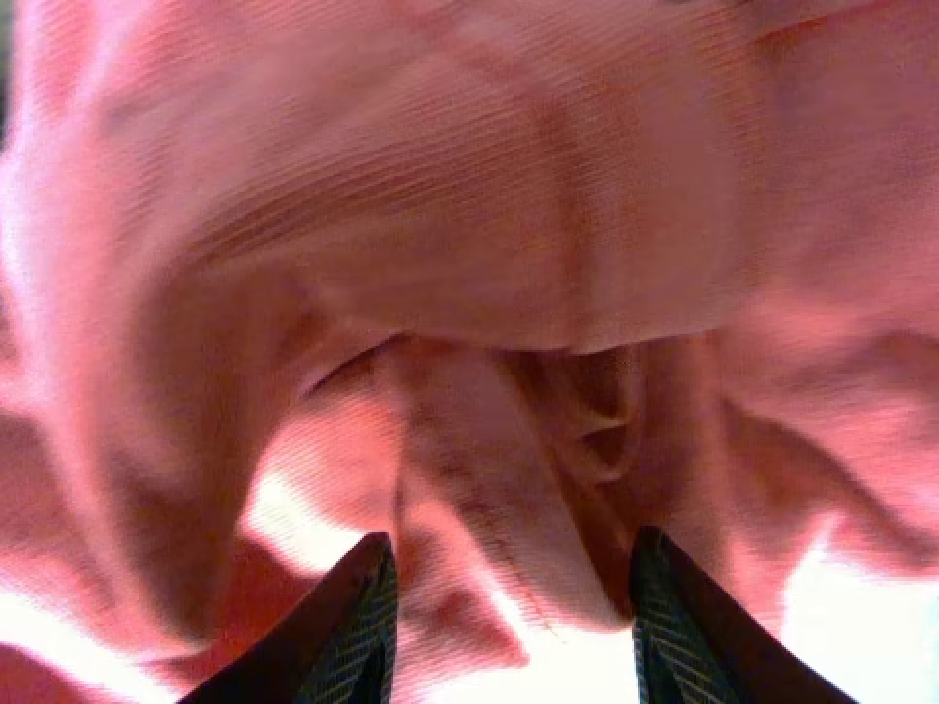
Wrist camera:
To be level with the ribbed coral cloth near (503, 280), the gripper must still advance 0.008 m.
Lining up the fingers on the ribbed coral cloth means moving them 0.001 m left and 0.044 m up.
